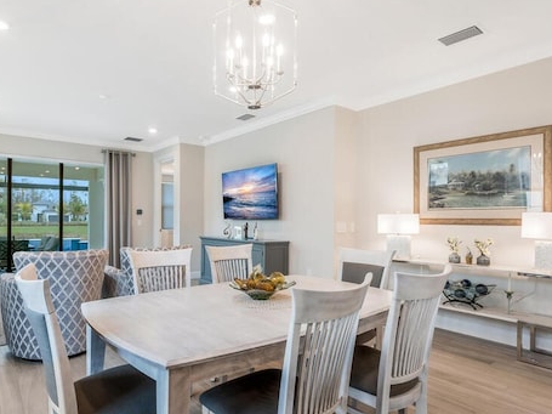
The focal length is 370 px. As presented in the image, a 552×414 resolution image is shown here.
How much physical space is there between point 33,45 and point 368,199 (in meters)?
4.01

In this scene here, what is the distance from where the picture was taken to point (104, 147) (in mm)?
7079

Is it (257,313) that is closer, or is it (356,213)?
(257,313)

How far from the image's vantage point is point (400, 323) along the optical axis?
171 cm

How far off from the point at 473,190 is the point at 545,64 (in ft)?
4.06

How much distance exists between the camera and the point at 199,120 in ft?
19.0

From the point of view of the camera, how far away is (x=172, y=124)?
596cm

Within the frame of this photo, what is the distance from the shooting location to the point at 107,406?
1.38 m

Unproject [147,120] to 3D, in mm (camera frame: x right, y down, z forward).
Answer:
(-2065, -1369, 5715)

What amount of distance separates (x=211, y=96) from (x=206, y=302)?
337 centimetres

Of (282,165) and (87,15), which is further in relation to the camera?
(282,165)

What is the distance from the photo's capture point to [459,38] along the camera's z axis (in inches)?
135

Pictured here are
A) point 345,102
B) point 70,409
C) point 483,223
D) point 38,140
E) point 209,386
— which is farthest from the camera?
point 38,140

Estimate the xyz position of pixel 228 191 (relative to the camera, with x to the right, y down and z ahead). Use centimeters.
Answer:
(-84, -27, 631)

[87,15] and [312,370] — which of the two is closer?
[312,370]

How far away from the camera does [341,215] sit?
4.80 metres

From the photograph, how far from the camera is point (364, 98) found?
494 centimetres

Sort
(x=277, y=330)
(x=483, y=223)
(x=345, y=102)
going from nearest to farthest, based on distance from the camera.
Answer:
(x=277, y=330)
(x=483, y=223)
(x=345, y=102)

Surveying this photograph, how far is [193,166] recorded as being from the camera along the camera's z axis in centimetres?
702

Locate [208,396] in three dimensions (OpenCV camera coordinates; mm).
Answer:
(-301, 829, 1553)

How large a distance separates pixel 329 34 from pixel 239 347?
9.20 ft

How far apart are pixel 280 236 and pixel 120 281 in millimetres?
2703

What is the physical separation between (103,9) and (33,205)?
5.56 m
